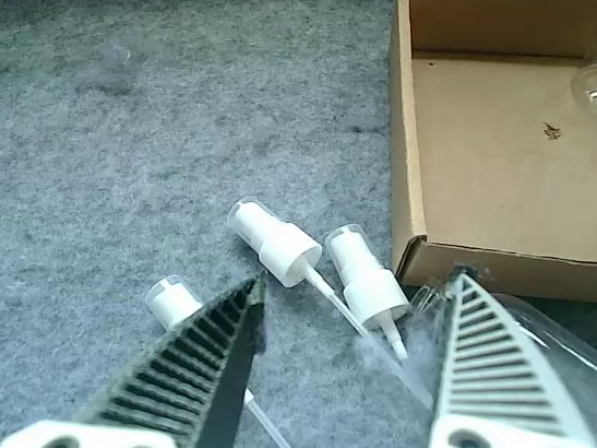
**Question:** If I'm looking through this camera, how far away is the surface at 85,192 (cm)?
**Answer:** 24.0

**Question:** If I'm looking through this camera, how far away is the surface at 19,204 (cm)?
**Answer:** 23.6

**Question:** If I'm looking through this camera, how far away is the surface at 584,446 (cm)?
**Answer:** 7.0

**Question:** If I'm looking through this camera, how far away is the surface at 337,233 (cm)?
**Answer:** 21.1

